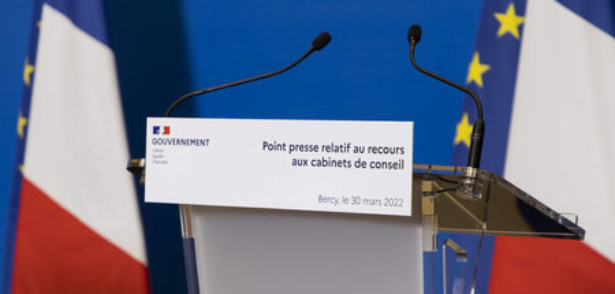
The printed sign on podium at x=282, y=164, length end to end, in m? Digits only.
0.42
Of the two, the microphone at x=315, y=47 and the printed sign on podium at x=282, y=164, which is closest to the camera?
printed sign on podium
